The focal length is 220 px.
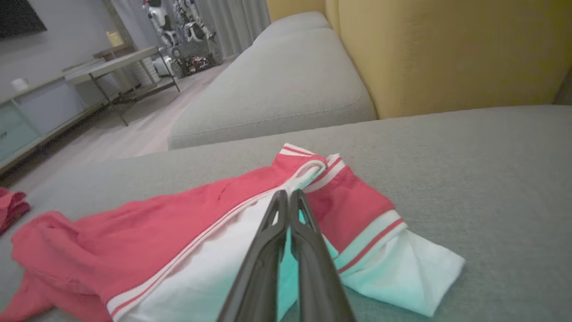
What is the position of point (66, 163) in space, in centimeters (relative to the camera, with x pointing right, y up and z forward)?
(-159.2, 11.6, 153.9)

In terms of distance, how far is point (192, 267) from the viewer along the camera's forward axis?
5.30 inches

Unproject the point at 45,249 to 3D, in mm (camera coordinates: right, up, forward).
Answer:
(-213, -62, 184)

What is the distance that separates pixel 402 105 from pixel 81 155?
6.860 ft

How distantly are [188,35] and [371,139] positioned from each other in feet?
11.55

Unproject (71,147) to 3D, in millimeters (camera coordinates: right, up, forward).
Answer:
(-1802, 265, 1781)

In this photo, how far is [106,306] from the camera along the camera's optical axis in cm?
13.5

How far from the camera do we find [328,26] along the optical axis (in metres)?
1.40

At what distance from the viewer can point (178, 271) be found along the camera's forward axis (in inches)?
5.45

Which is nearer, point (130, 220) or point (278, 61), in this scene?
point (130, 220)

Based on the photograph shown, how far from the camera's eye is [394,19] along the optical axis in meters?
0.37

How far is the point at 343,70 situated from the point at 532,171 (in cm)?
52.8

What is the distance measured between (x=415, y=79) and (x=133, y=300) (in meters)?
0.49

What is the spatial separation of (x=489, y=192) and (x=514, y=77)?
32.2cm

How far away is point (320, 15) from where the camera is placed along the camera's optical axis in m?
1.82

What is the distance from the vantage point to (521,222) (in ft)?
0.54

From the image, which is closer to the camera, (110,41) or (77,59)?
(77,59)

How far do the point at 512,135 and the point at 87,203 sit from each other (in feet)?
1.92

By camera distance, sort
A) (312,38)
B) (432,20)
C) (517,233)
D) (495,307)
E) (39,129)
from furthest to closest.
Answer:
(39,129) → (312,38) → (432,20) → (517,233) → (495,307)

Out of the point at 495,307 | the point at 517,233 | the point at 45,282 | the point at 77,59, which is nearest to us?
the point at 495,307

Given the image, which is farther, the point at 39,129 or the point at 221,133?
the point at 39,129

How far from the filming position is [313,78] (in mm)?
590

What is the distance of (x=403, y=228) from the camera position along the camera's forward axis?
163 millimetres
